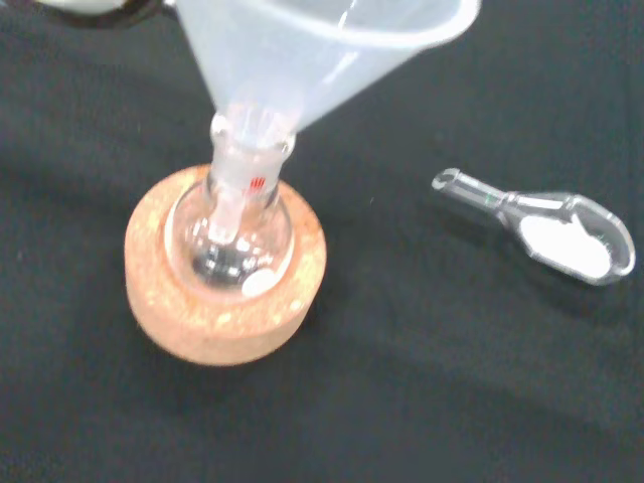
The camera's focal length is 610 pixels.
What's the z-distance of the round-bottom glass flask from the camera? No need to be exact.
22 cm from the camera.
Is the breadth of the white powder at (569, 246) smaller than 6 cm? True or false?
True
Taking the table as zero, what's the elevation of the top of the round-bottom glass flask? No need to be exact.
Its top is 10 cm up.
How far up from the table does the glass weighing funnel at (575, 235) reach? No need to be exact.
It stands 3 cm high.
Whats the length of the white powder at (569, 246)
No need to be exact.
That's around 5 cm.
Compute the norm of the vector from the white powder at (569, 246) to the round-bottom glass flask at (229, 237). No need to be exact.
Somewhere around 18 cm.
